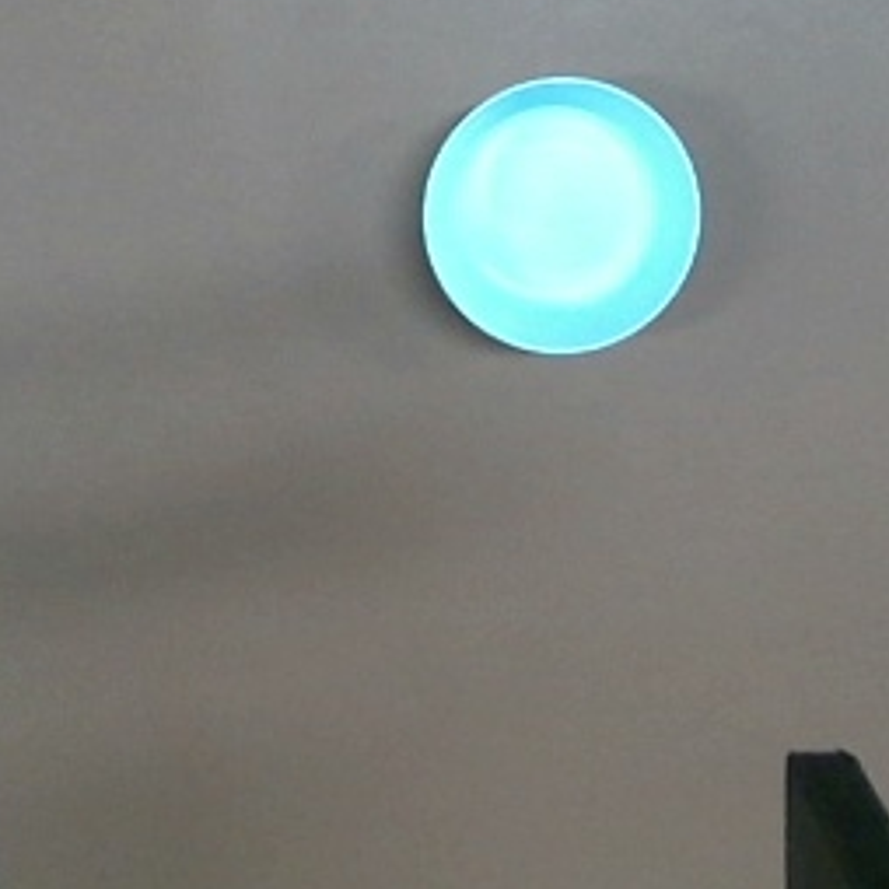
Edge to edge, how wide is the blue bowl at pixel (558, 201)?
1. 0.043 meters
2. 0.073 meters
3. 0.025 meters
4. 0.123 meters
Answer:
4
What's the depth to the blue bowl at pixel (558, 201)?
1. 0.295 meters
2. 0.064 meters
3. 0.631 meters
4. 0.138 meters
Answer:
3
